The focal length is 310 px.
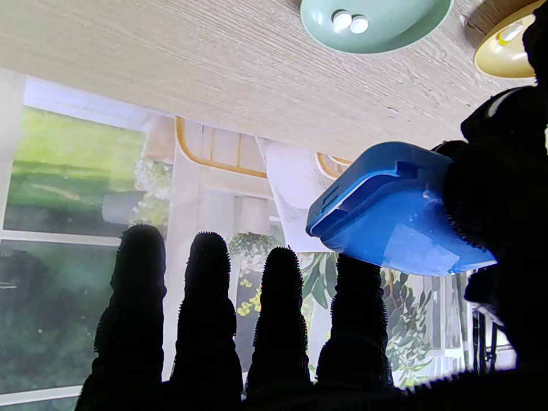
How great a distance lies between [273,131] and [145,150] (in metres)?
0.21

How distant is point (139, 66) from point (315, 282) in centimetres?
48.1

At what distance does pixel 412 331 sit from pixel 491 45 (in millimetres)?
676

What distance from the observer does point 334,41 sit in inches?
9.95

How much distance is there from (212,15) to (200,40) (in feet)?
0.13

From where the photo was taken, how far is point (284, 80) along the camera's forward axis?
0.36 m

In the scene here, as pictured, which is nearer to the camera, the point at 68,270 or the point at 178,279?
the point at 68,270

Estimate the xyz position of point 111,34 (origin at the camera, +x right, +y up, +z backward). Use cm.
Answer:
(-15.8, 16.6, -30.4)

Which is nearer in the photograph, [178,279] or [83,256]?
[83,256]

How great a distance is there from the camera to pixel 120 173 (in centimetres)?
48.5

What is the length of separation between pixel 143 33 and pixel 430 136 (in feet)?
1.39

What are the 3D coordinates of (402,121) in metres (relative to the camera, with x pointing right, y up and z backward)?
(0.185, 0.122, -0.447)

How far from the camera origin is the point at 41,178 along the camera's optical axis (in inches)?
17.24

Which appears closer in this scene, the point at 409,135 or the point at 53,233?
the point at 53,233

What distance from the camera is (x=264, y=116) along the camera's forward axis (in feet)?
1.59

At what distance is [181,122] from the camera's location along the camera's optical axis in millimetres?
543

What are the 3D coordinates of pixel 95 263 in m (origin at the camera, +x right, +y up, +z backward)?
(-0.260, -0.084, -0.457)

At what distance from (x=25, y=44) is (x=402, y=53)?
1.279 ft

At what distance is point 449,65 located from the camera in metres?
0.30

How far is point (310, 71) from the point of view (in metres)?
0.34

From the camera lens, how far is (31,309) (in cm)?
42.4
